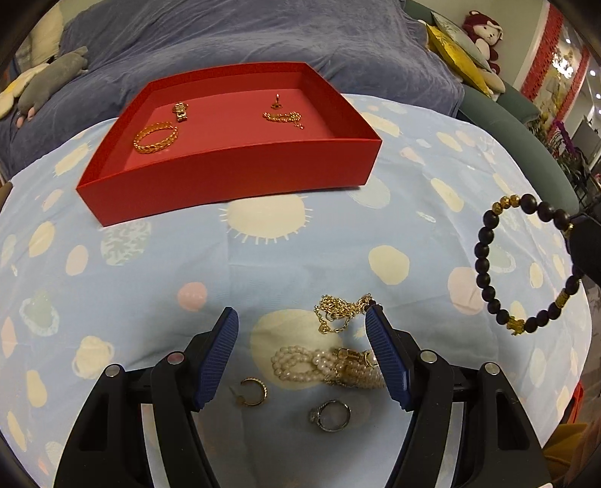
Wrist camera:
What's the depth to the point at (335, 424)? 10 centimetres
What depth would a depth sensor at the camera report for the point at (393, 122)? 30 centimetres
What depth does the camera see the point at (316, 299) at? 14 centimetres
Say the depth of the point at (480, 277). 8 centimetres
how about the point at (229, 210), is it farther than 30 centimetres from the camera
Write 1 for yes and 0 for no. 0
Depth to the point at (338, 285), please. 15 centimetres
